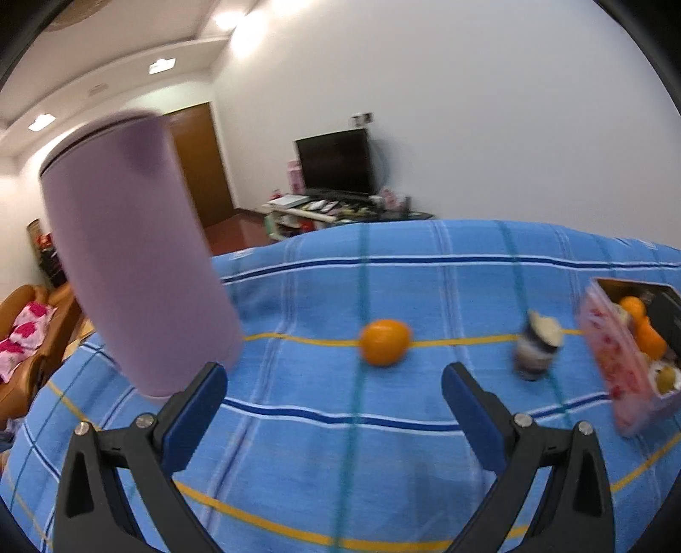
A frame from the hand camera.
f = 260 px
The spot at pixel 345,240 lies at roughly 27 cm from the camera.
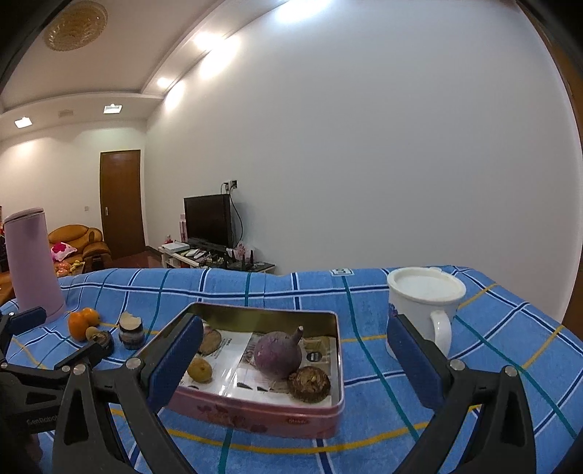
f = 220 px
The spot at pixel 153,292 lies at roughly 33 cm from the camera.
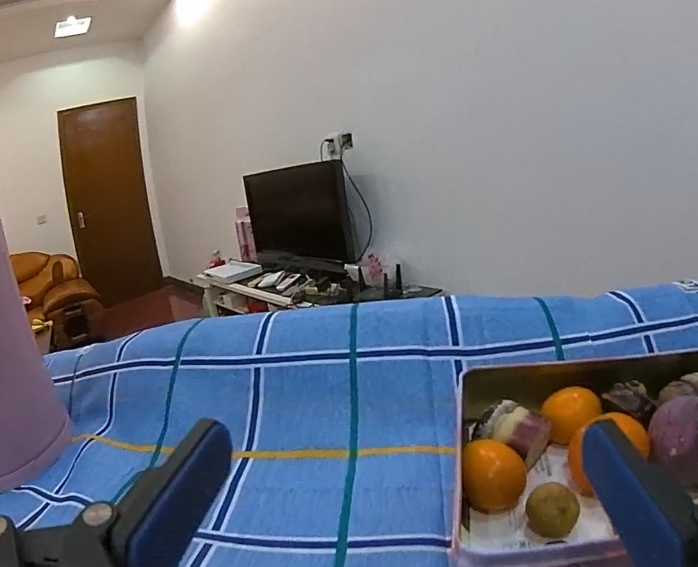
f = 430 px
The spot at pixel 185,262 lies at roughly 385 cm from the camera.
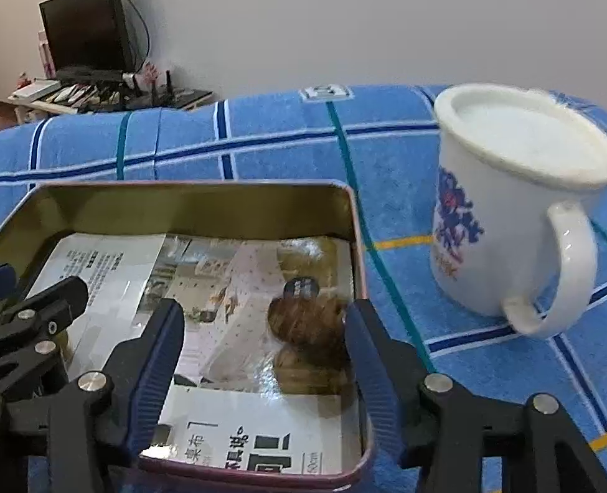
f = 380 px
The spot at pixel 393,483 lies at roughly 13 cm from the camera.
